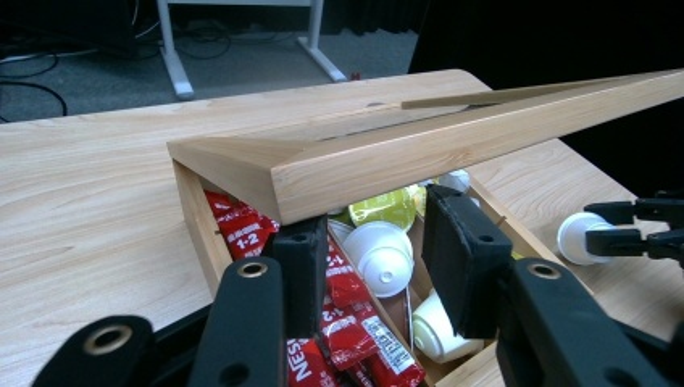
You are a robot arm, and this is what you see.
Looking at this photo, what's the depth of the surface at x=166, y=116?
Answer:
397 mm.
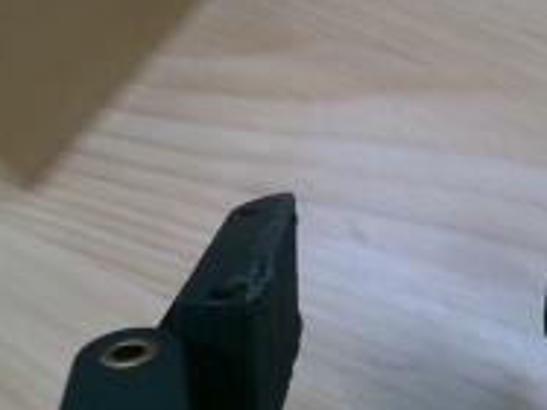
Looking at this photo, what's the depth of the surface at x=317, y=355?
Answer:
130 mm.
